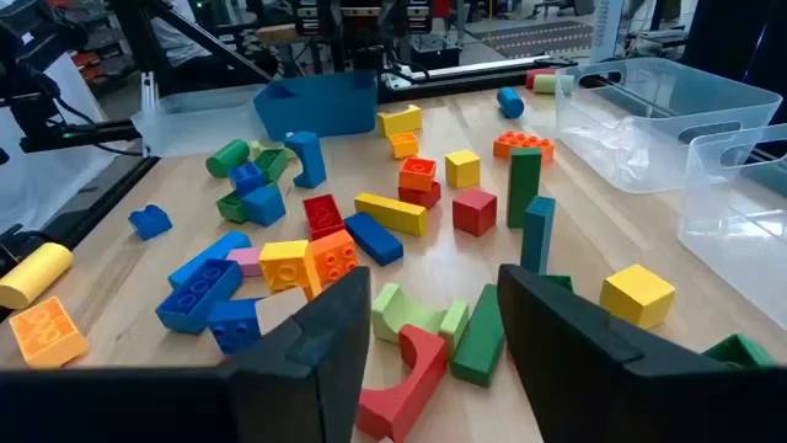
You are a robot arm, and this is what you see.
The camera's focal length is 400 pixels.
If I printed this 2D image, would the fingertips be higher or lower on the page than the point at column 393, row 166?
lower
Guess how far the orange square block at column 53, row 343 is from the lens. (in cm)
28.6
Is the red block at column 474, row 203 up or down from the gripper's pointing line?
down
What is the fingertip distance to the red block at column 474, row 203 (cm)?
26.3
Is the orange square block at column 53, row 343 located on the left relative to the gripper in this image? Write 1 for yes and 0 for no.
1
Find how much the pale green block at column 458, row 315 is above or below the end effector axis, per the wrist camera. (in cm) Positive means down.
9.0
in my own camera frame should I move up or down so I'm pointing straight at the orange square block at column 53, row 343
down
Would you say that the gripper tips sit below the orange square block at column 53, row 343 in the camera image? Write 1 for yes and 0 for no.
0
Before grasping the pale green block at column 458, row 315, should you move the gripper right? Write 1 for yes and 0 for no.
1
